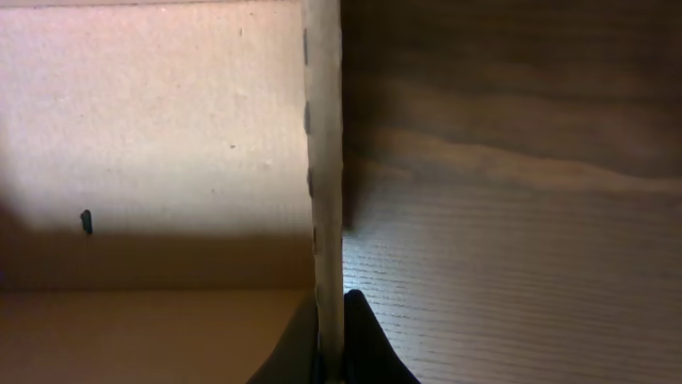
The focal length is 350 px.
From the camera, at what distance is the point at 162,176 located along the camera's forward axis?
0.674 feet

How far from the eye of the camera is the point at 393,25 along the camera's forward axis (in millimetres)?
171

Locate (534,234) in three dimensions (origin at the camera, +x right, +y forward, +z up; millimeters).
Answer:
(105, 184, -23)

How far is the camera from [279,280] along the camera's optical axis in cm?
21.4

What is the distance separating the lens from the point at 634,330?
0.618 feet

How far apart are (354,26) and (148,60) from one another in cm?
11.6

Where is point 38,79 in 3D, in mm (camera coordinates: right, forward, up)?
(-168, 192, 62)

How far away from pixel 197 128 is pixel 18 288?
16.3 cm

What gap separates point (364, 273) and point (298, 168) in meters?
0.071

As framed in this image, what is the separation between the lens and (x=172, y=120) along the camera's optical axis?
199 mm

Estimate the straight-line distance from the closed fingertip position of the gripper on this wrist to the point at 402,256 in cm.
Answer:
10.4

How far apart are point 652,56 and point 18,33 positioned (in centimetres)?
32.7

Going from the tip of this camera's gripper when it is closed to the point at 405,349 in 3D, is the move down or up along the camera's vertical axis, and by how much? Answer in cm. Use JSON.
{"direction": "down", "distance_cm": 5.8}

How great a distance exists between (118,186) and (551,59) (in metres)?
0.246

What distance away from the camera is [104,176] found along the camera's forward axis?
0.667 feet

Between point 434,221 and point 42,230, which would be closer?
point 434,221

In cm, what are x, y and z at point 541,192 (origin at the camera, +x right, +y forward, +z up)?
(10.7, 18.0, -0.1)

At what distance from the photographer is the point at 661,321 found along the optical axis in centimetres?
18.6

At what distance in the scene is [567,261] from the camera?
18.5 centimetres

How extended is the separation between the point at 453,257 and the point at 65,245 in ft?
0.770

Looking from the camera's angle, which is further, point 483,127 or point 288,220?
point 288,220

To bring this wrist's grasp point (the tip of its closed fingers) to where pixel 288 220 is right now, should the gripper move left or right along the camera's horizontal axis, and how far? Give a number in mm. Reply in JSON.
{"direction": "left", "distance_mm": 30}

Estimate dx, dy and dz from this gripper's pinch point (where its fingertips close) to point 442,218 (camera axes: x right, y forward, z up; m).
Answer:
(0.057, 0.092, 0.020)

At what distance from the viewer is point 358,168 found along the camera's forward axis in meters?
0.186

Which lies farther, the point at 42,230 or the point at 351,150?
the point at 42,230
